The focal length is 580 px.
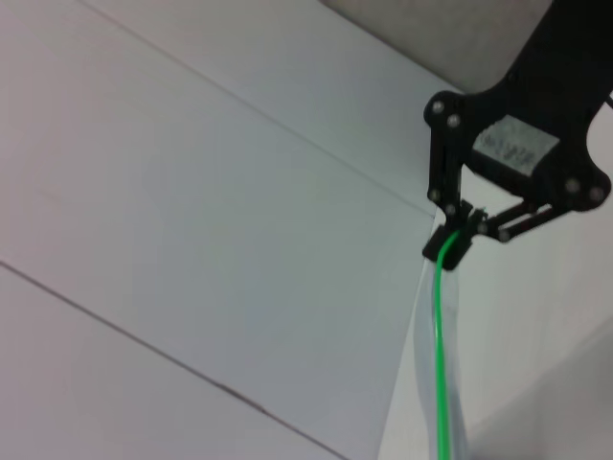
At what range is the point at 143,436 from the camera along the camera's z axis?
0.443 metres

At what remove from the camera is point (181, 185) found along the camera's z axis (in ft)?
2.032

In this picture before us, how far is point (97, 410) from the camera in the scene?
440 millimetres

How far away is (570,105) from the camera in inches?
10.00

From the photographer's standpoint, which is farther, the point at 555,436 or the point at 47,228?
the point at 47,228

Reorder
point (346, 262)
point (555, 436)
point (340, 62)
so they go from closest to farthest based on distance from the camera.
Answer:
point (555, 436)
point (346, 262)
point (340, 62)

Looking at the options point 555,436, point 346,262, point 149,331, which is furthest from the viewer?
point 346,262

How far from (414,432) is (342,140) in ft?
1.362

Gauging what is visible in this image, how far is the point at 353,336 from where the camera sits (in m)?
0.592

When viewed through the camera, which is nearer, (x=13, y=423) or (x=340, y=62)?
(x=13, y=423)

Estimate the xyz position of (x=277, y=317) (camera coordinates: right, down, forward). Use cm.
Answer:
(-2.2, 8.3, 56.8)

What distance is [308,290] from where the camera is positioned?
1.984 ft

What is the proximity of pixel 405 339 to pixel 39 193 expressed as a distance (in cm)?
38.9

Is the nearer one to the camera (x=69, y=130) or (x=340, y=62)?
(x=69, y=130)

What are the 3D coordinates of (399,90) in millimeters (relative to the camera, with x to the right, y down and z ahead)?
(157, -225, 926)

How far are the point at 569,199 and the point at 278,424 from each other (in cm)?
31.7

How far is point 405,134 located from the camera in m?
0.861

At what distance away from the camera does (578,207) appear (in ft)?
0.918

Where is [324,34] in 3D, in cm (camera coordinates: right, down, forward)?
(3.8, -31.5, 93.1)

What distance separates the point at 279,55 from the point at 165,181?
1.075ft

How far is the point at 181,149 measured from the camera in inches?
25.66

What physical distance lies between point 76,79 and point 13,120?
9.9 centimetres

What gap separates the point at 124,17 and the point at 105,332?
44.8 cm
